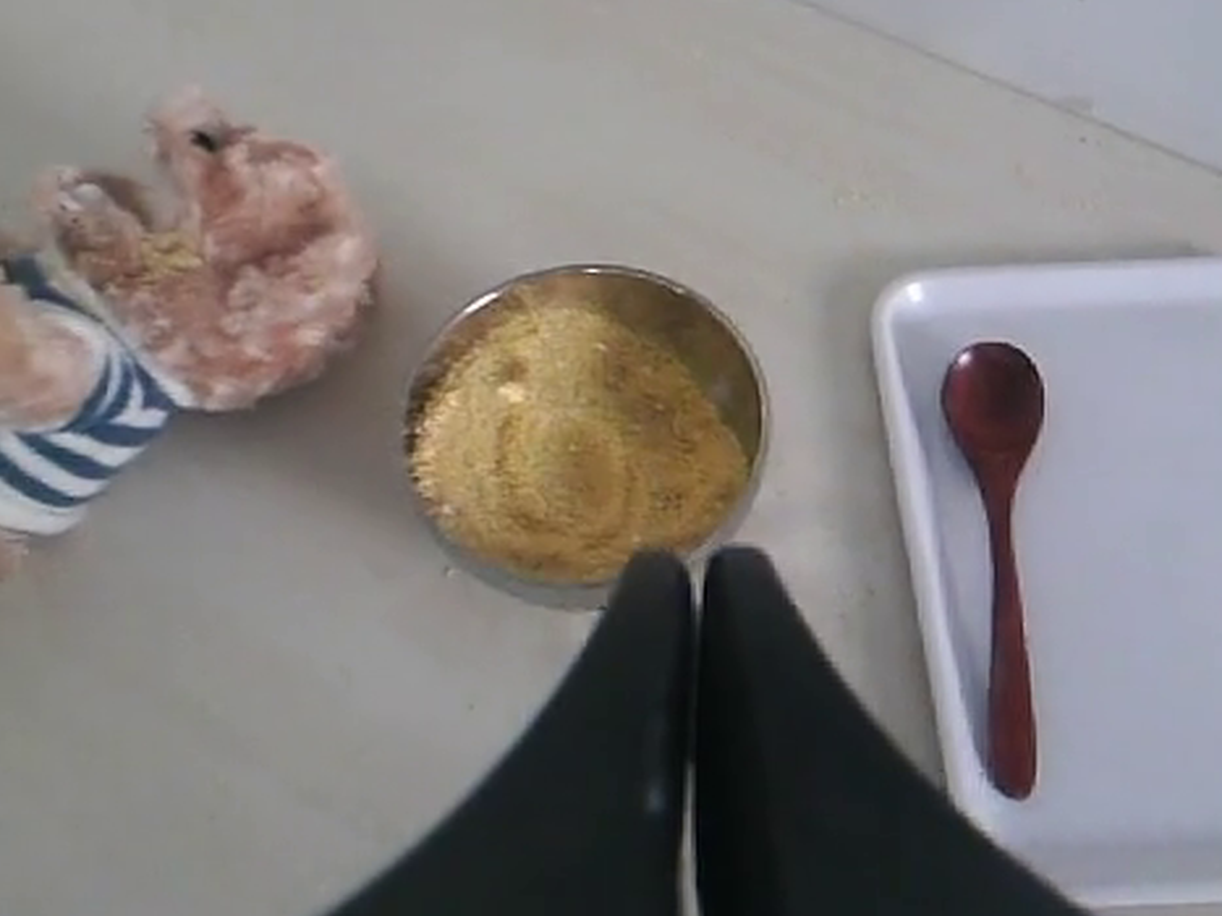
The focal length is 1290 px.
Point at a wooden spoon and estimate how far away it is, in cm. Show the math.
Pixel: (993, 386)
Opposite edges: (993, 344), (993, 781)
Size in the image = 781 − 344 = 437 px
Real size ≈ 17.5 cm
Distance = focal length × real size / size in the image = 1290 × 17.5 / 437 = 51.7 cm
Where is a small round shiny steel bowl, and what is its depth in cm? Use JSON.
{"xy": [645, 302], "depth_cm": 51.3}
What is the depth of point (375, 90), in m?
0.67
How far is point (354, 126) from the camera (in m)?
0.66
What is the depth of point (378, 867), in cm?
44.4
